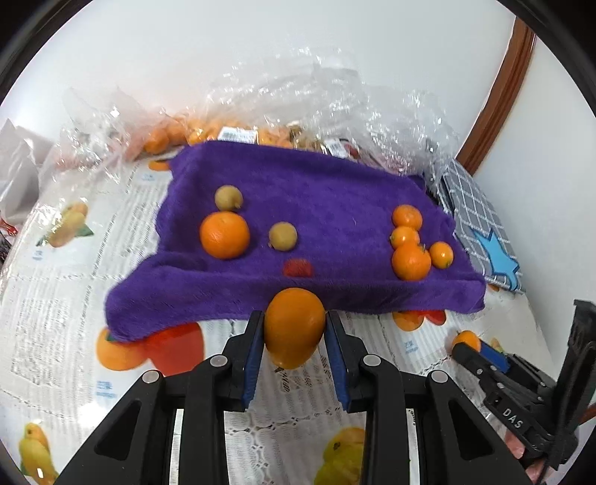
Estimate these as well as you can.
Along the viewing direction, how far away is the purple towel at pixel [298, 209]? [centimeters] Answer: ~25.1cm
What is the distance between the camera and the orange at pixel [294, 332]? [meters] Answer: ~0.102m
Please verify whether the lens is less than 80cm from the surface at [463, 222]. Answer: Yes
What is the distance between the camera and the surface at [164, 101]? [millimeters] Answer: ~285mm
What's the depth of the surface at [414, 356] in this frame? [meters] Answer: ~0.173m
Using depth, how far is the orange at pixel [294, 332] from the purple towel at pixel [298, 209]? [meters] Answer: ~0.173m
